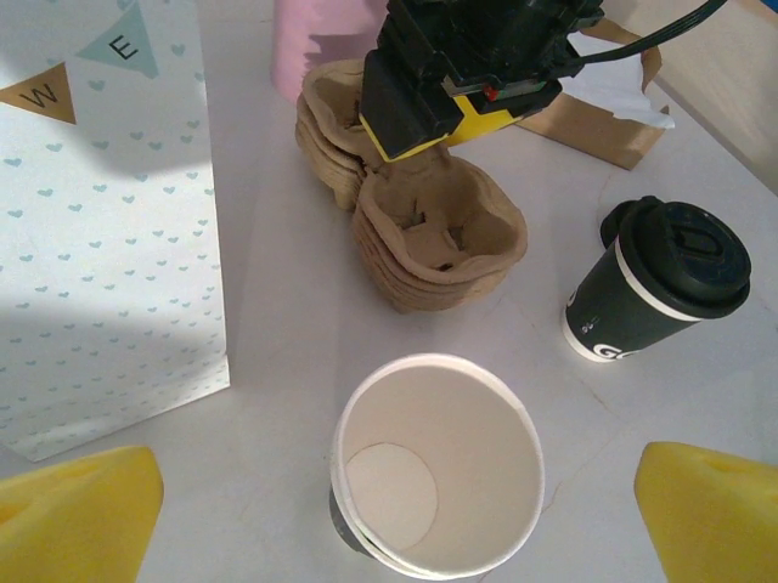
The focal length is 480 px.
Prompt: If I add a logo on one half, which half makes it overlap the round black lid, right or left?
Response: Right

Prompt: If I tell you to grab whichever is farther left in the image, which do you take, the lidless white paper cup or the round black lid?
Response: The lidless white paper cup

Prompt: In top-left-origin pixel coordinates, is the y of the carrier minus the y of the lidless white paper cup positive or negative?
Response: Negative

